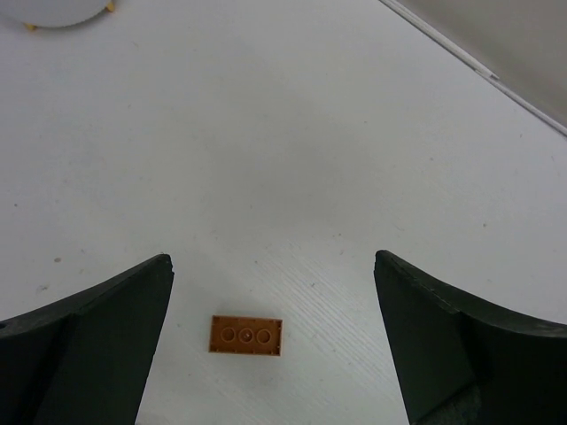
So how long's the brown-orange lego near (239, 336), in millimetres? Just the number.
62
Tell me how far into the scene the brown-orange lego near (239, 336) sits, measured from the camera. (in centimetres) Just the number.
31.0
